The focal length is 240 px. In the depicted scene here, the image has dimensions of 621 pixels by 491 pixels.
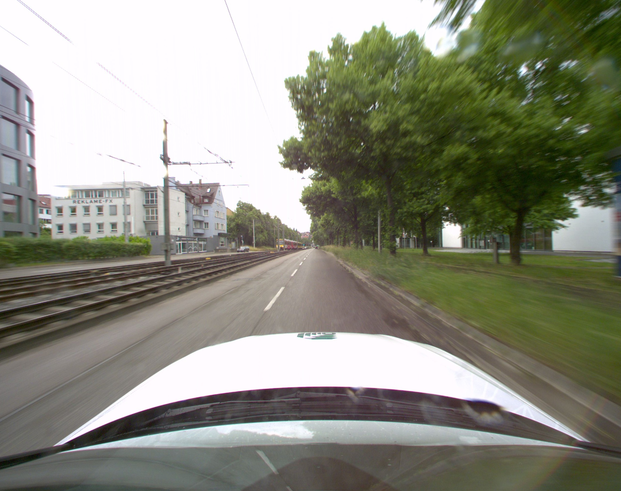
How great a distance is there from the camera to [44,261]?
19.8 meters

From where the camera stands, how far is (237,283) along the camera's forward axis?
9.40 m

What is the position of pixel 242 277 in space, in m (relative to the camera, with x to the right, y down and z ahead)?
(-3.14, 1.45, 11.02)

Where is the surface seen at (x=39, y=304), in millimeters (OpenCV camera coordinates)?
(-6563, 1401, 5879)

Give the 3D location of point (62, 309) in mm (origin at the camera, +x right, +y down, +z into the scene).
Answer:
(-6043, 1550, 5909)

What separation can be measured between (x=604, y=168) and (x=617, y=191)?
213 centimetres

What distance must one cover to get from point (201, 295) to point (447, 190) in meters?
13.1

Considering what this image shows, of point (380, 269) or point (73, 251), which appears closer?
point (380, 269)

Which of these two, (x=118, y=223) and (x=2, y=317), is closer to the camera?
(x=2, y=317)

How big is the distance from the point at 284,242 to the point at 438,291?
194 feet

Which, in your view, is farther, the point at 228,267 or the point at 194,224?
the point at 194,224

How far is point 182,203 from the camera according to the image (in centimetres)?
5066

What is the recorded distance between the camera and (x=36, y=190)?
2622 cm

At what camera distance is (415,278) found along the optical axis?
6.27 meters

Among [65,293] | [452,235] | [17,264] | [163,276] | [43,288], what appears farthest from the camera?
[452,235]

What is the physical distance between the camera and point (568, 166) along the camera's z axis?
964cm

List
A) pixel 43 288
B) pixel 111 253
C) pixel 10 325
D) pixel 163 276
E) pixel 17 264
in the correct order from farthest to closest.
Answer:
pixel 111 253, pixel 17 264, pixel 163 276, pixel 43 288, pixel 10 325

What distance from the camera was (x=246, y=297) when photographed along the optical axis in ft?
22.8

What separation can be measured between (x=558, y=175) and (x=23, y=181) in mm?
41944

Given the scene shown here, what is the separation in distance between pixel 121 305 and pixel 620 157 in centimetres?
1425

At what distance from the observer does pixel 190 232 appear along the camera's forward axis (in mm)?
54279

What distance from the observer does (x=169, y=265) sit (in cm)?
1765

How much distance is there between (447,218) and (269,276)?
18.8m
